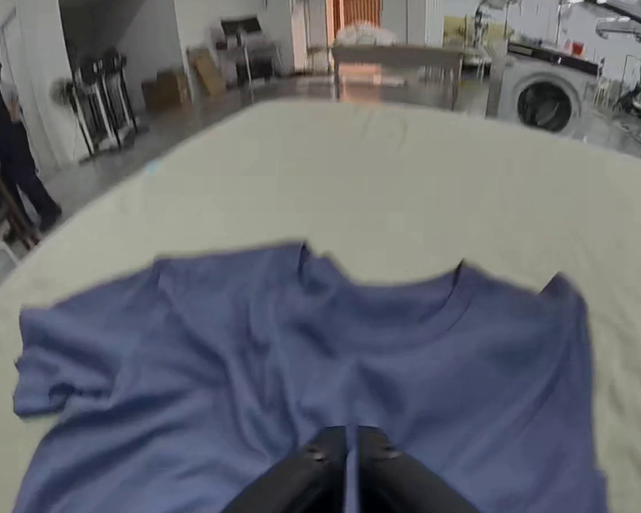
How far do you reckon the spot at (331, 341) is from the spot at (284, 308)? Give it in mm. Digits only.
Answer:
53
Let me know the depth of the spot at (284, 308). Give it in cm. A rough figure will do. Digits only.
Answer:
28
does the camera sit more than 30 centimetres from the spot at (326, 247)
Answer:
yes
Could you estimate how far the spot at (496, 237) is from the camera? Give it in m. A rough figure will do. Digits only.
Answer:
0.35
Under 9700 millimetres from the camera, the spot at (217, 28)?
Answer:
yes
